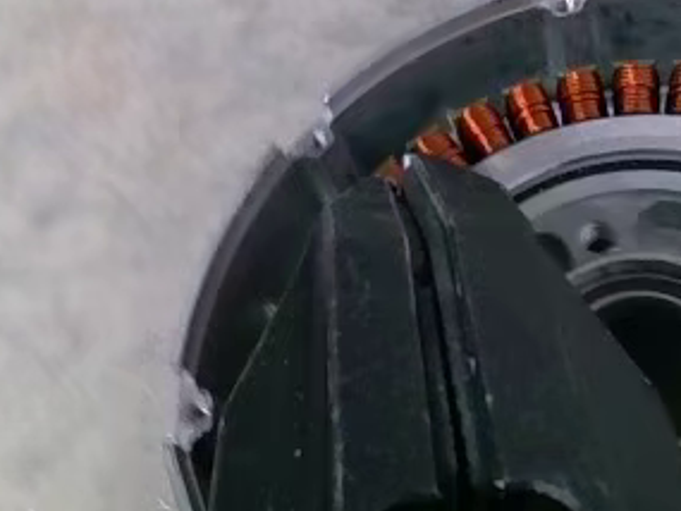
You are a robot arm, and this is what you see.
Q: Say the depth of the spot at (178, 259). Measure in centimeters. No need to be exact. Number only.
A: 14
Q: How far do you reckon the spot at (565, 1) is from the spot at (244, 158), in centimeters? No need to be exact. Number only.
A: 5
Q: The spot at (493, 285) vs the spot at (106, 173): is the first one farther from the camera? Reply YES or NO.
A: NO
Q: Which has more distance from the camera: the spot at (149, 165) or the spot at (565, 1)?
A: spot at (149, 165)
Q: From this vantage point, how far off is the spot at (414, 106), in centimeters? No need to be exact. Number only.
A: 12
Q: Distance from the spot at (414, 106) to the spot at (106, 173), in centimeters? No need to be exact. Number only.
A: 6
